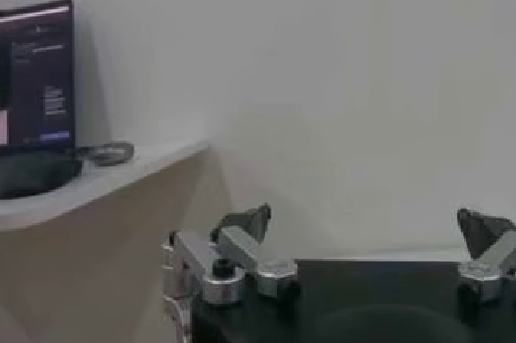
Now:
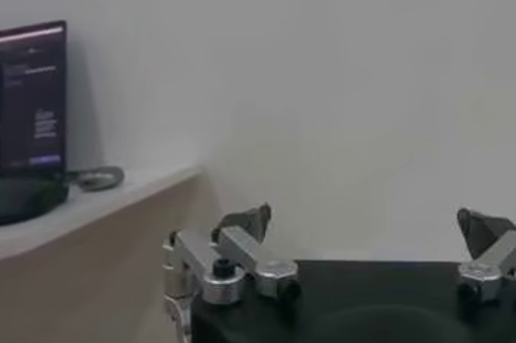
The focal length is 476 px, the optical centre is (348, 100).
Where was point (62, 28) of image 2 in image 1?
[68, 6]
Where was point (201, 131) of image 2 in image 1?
[207, 108]
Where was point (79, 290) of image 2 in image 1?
[92, 262]
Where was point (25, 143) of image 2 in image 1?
[35, 120]
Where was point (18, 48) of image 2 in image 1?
[25, 27]
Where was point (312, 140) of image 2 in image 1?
[316, 115]
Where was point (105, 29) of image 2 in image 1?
[111, 7]
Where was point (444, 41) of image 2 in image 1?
[446, 17]
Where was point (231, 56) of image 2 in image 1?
[236, 34]
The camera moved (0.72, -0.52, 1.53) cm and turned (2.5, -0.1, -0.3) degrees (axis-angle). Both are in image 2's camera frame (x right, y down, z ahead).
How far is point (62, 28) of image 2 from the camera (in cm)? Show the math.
Match in image 1: (68, 6)
Lens distortion: small
With the camera's turn undone = (68, 6) rotated by (-2.5, 0.1, 0.3) degrees = (72, 26)
Shift in x = 72 − 62 = 10 px
Pixels from centre = 72 − 348 = -276 px
Depth = (focal length × move right − pixels from centre × move ahead) ÷ shift = (476 × 0.72 − (-276) × 1.53) ÷ 10 = (342.72 − (-422.28)) ÷ 10 = 765 ÷ 10 = 76.5 cm
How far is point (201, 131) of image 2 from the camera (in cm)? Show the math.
Match in image 1: (207, 108)
Lens distortion: small
With the camera's turn undone = (207, 108) rotated by (-2.5, 0.1, 0.3) degrees = (208, 128)
Shift in x = 208 − 201 = 7 px, too small to triangulate
Depth ≈ 74.8 cm
